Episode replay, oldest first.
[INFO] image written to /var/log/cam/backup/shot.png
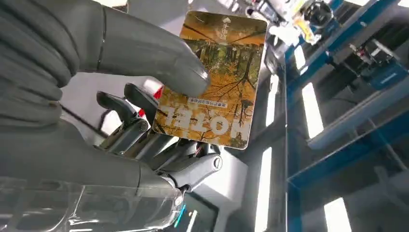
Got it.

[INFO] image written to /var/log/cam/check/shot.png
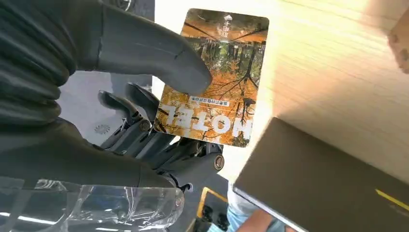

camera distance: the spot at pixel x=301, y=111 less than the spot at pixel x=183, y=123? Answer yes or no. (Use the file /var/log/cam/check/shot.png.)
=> No.
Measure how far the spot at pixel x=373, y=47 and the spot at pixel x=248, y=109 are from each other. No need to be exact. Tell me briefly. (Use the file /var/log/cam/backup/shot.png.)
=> It's about 2.3 m.
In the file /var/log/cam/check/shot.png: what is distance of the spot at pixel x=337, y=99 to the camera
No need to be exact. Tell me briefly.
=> It's roughly 0.3 m from the lens.
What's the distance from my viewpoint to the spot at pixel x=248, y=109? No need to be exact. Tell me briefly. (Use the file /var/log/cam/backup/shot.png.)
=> Depth: 0.1 m.
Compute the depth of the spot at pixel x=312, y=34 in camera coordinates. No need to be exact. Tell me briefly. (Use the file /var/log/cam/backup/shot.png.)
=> Estimated at 1.8 m.
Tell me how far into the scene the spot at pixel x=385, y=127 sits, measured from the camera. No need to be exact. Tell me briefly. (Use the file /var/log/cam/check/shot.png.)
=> Around 0.3 m.
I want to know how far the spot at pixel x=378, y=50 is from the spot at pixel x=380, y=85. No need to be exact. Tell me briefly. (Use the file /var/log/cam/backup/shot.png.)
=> Around 0.3 m, point to point.
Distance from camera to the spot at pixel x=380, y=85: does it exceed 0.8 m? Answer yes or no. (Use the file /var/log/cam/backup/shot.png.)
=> Yes.
